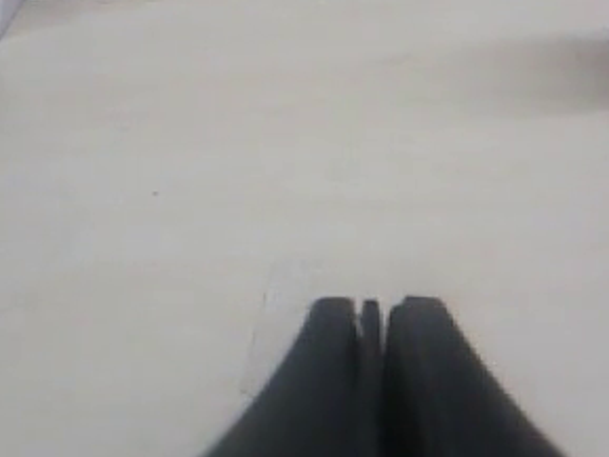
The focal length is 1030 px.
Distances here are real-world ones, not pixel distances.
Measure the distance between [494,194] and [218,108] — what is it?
0.564 ft

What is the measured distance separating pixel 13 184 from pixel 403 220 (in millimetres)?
197

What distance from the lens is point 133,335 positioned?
42.1 cm

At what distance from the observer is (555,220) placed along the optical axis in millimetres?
446

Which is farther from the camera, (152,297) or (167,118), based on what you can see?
(167,118)

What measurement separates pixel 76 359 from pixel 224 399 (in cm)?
6.6

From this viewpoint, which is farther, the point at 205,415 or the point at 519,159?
the point at 519,159

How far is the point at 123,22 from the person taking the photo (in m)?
0.670

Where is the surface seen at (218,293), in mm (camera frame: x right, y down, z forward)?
(-35, 27, 435)

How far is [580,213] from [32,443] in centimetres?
23.9

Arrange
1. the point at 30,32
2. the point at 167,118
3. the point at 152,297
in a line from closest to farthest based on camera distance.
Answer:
the point at 152,297, the point at 167,118, the point at 30,32

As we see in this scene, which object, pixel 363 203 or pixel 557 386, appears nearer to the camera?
pixel 557 386

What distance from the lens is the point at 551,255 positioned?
0.426 meters

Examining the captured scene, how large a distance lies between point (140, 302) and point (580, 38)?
11.82 inches

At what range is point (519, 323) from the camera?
15.62 inches

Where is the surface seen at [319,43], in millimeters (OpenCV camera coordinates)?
(9, -111, 613)

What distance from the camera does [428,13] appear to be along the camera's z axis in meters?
0.629

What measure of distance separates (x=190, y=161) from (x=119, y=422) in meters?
0.172

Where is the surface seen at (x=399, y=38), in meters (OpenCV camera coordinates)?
(0.056, -0.112, 0.607)

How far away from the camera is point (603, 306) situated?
398 millimetres

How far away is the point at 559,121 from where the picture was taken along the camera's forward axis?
510mm

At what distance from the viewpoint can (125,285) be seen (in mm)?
448

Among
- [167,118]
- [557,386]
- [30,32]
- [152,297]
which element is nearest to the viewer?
[557,386]
